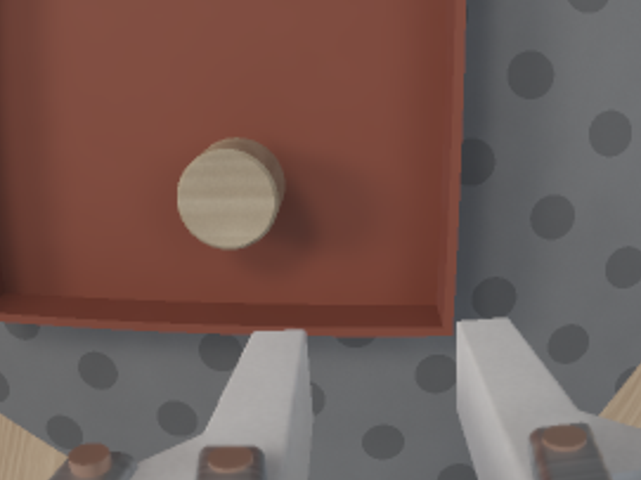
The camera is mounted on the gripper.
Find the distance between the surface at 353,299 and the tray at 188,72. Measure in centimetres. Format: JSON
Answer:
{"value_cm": 8.0}
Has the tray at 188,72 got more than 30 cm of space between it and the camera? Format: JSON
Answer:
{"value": false}
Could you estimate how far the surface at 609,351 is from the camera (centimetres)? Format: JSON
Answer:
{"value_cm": 21.1}
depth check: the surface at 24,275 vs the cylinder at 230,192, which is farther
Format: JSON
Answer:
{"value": "surface at 24,275"}
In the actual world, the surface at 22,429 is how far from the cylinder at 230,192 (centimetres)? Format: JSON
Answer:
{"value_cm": 12.6}
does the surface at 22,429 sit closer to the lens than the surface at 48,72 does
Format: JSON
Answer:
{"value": false}
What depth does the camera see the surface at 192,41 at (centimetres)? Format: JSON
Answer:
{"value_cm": 18.6}
